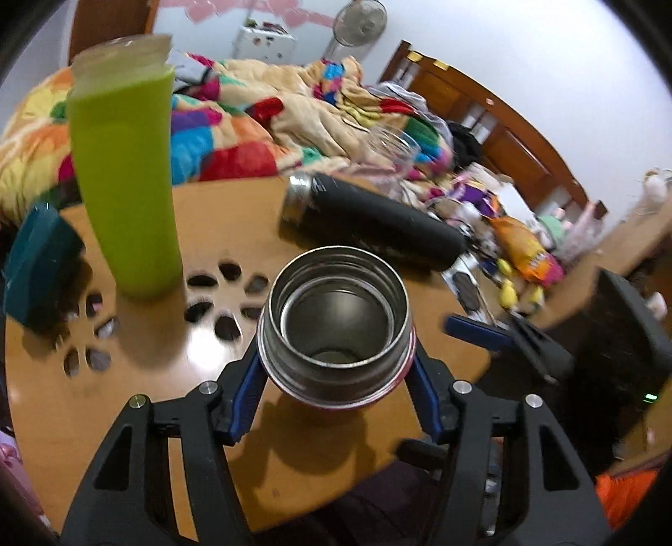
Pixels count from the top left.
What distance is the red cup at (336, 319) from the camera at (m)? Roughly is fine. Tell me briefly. About 0.13 m.
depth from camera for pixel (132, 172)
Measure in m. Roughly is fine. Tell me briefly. Depth: 0.09 m.
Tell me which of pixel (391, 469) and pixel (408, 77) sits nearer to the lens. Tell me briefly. Pixel (391, 469) is closest.
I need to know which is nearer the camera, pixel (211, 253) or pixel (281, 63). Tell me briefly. The nearer one is pixel (211, 253).
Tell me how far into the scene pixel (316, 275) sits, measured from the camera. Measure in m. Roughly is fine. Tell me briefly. 0.12 m, roughly.
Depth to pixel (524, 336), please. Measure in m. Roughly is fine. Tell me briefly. Pixel (524, 336) sits about 0.16 m away.
